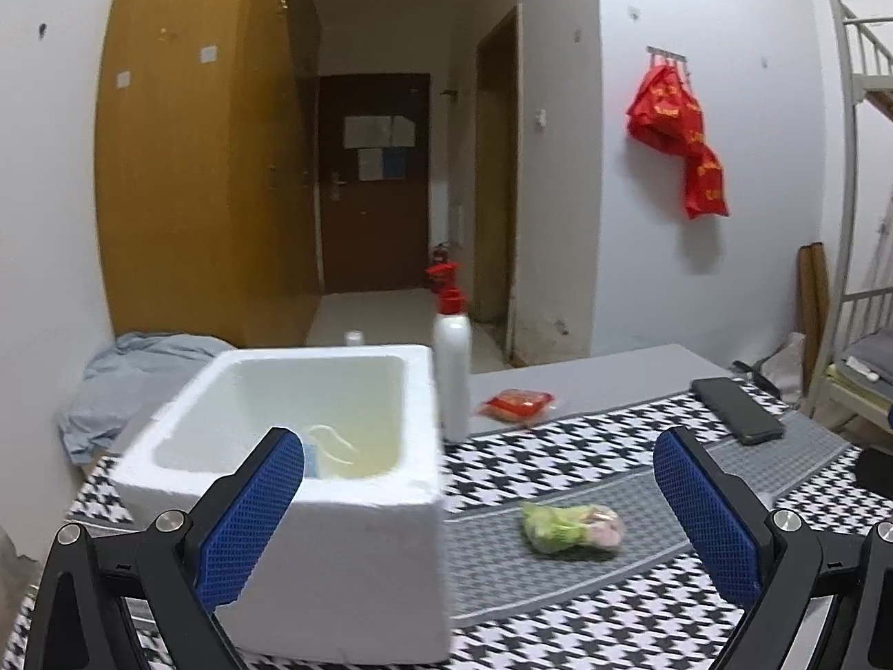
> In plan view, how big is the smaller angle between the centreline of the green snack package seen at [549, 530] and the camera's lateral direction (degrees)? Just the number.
14
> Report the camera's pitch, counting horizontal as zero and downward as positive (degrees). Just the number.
21
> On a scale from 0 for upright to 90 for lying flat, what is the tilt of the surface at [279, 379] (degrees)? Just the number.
7
